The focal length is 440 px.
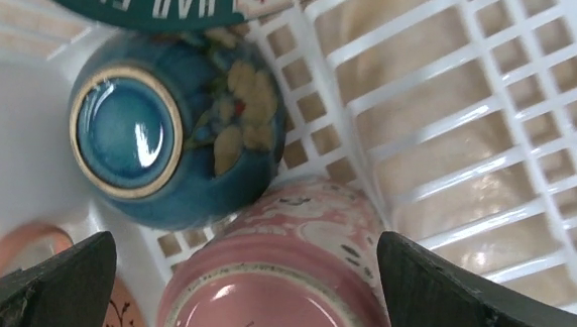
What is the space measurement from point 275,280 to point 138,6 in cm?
12.1

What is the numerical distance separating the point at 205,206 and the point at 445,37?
0.149 metres

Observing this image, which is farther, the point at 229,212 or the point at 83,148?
the point at 229,212

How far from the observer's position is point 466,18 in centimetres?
22.7

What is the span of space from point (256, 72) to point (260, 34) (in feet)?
0.108

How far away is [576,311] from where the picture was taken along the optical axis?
0.784ft

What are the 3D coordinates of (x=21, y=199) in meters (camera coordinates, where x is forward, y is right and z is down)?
(0.208, -0.134, 0.018)

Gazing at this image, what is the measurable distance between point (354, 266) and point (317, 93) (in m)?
0.115

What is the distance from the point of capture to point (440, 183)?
0.242m

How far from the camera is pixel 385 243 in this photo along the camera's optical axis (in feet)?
0.466

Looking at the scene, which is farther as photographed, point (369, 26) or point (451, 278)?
point (369, 26)

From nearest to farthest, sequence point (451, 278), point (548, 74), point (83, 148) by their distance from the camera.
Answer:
point (451, 278) → point (83, 148) → point (548, 74)

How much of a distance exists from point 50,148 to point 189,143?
0.316 feet

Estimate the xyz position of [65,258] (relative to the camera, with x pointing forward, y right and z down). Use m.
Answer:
(0.108, -0.058, 0.025)

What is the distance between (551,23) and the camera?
220 millimetres

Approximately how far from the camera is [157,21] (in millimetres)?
188

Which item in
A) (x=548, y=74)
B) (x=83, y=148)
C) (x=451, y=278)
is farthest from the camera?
(x=548, y=74)

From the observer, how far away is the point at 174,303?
16.0cm

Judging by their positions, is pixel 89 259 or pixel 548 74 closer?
pixel 89 259

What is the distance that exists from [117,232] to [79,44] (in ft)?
0.371

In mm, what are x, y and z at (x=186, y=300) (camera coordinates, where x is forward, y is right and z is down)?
(157, -38, 50)

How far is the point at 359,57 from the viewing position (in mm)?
239

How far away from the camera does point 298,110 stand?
0.247m
